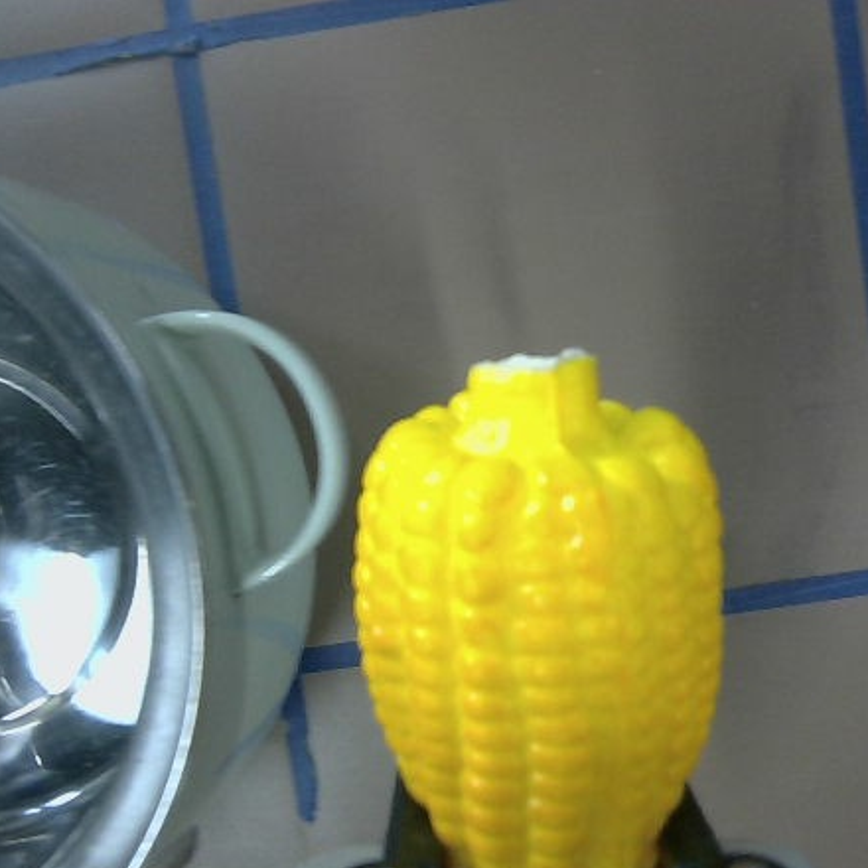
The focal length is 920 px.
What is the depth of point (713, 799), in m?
0.357
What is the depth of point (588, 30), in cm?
33.3
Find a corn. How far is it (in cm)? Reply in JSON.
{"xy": [539, 559], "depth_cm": 10.5}
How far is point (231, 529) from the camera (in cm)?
22.7
